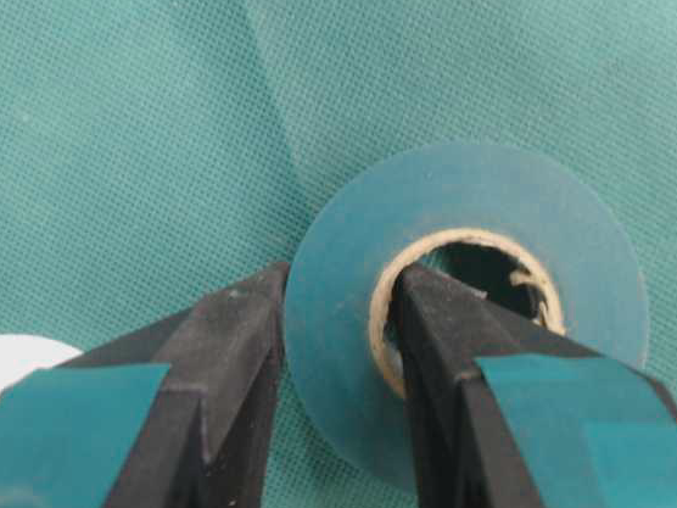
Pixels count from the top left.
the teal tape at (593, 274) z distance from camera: 139 millimetres
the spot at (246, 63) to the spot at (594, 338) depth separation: 32 millimetres
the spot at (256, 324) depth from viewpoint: 122 millimetres
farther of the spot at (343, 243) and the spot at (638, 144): The spot at (638, 144)
